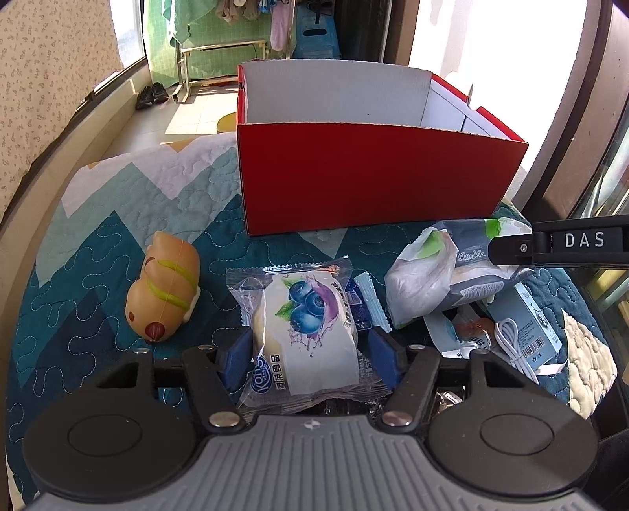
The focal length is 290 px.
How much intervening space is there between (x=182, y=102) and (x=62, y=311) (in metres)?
2.379

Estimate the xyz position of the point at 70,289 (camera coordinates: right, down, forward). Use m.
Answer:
(-0.239, 0.026, 0.227)

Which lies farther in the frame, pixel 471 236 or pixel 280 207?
pixel 280 207

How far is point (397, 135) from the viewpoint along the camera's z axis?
18.6 cm

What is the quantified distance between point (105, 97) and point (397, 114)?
2.040 m

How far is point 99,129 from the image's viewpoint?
1392mm

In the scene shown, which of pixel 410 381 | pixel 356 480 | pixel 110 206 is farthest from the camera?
pixel 110 206

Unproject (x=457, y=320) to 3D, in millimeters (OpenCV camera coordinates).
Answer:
(106, 41, 190)

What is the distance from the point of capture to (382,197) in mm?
241

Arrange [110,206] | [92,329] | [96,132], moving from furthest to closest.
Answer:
[96,132], [110,206], [92,329]

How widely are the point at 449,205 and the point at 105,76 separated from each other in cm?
177.9

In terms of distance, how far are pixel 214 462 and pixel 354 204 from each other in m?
0.227

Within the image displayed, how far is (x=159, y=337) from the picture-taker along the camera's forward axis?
18.5 cm

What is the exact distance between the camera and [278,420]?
6.1 centimetres

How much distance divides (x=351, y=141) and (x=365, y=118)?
0.214m

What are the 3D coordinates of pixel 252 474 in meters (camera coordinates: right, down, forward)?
(-0.010, 0.039, 0.044)

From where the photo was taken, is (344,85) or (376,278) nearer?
(376,278)

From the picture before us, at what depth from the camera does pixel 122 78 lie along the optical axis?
1.600m

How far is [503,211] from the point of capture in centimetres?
29.6

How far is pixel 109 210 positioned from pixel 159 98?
239.7 centimetres

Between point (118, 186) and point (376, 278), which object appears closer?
point (376, 278)

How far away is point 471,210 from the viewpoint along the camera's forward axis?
0.272m

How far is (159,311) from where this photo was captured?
18.3cm
